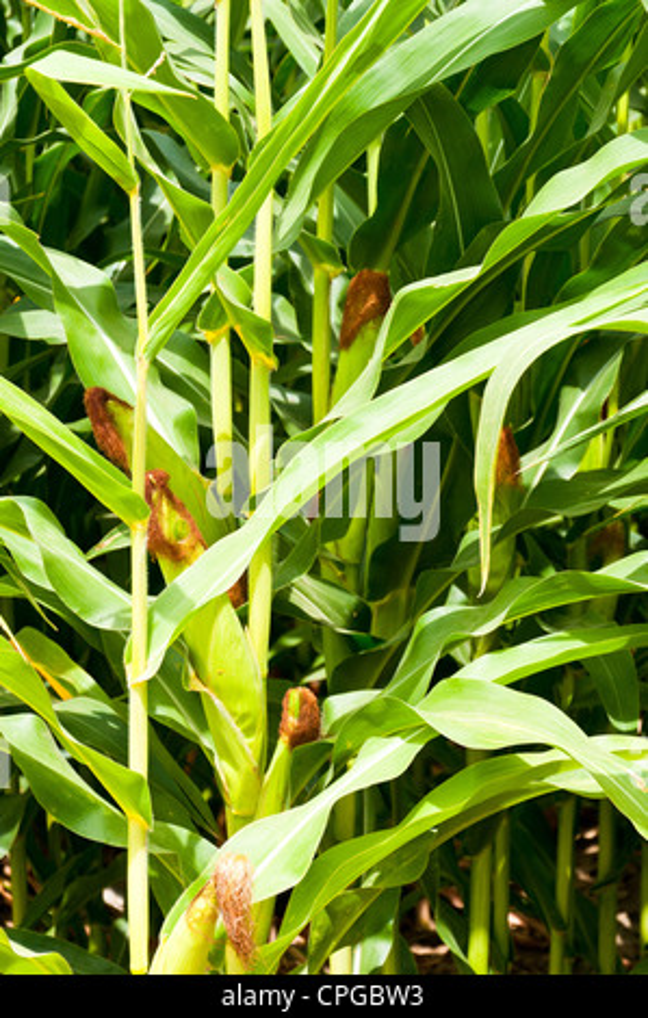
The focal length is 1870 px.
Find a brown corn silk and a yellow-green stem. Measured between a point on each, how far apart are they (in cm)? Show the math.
Brown corn silk: at (237, 904), depth ≈ 137.9 cm
Yellow-green stem: at (480, 899), depth ≈ 177.9 cm
Difference across the image ≈ 22.8 cm
Depth difference = 177.9 − 137.9 = 40.0 cm
Straight-line distance = √(difference across the image² + depth difference²) = √(22.8² + 40.0²) = 46.0 cm
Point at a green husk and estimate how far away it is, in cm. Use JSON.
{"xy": [191, 936], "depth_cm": 144.6}
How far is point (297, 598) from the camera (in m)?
1.652
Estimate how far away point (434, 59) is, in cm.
147.1
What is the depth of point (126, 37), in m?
1.509
